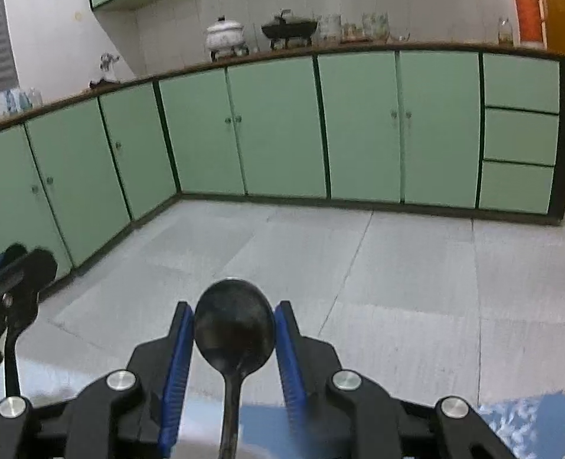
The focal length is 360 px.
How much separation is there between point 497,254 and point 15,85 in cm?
252.3

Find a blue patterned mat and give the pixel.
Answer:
[521, 434]

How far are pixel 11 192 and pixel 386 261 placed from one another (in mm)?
1501

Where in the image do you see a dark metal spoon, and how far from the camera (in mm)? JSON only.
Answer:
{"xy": [233, 328], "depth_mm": 115}

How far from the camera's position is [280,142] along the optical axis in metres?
1.752

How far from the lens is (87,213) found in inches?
59.11

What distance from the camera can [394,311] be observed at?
1.107 m

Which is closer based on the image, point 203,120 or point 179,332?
point 179,332

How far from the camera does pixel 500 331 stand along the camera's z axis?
0.940 m

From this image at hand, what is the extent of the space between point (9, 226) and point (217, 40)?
1435mm

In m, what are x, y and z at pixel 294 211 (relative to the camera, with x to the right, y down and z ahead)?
(0.060, -0.090, 1.839)

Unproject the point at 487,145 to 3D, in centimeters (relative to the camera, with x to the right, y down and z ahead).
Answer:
(89.5, -35.0, 135.5)

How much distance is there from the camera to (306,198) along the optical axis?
1856 mm

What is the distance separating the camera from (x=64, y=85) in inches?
70.83

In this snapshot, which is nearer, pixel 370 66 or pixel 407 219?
pixel 370 66

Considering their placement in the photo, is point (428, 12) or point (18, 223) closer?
point (18, 223)

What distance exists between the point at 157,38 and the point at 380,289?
2276 mm

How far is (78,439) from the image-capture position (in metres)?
0.054

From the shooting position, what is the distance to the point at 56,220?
4.390 ft
